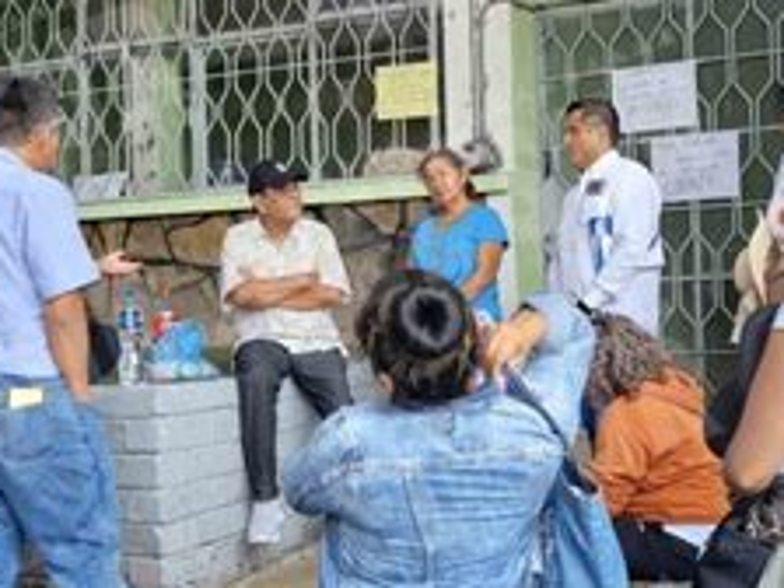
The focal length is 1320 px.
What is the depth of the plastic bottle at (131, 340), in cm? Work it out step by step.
Endpoints: (131, 284), (131, 384)
Physical size ~ 38.2 cm
Size in pixels = 384 - 284 = 100 px
Distance from the camera = focal length * physical size / size in pixels = 1320 * 38.2 / 100 = 504.2 cm
